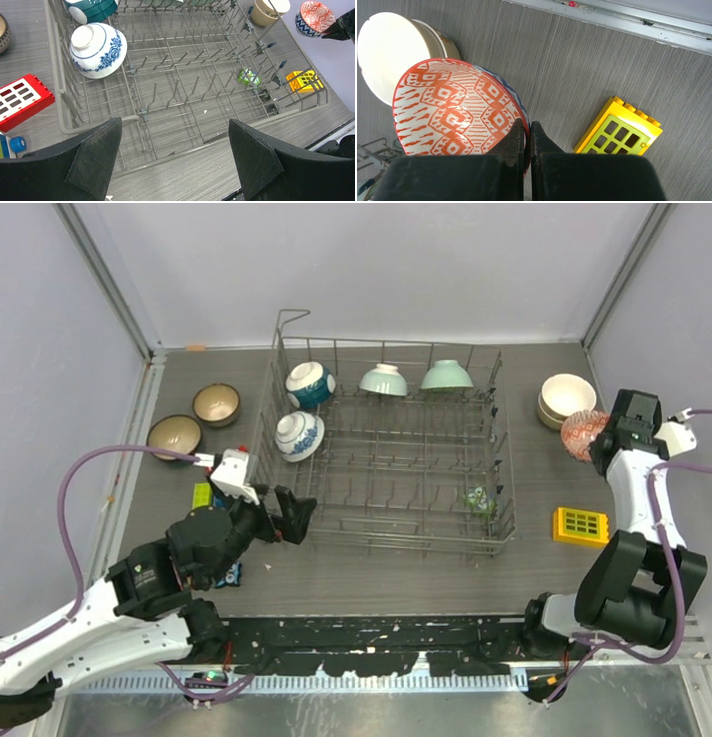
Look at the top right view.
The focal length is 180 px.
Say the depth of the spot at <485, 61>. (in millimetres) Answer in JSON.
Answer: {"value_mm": 287}
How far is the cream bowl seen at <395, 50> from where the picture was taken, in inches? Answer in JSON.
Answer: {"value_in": 8.6}
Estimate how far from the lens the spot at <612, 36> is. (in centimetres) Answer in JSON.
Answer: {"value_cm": 23.0}
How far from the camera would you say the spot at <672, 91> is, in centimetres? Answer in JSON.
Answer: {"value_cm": 22.2}
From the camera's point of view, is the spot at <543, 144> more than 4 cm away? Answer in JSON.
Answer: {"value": true}
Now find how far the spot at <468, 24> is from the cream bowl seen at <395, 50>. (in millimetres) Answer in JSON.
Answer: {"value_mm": 111}
